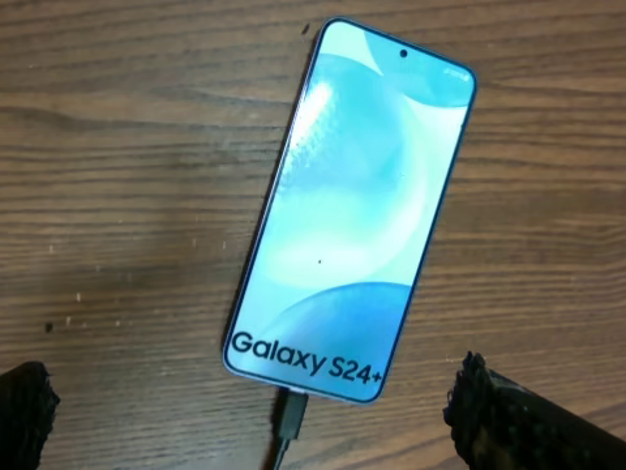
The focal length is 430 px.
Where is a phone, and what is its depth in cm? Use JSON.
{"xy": [356, 216], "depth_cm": 18.2}
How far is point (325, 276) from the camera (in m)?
0.18
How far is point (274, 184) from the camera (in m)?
0.18
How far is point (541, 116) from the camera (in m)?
0.20
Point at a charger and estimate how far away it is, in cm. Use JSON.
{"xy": [287, 421], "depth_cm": 18.7}
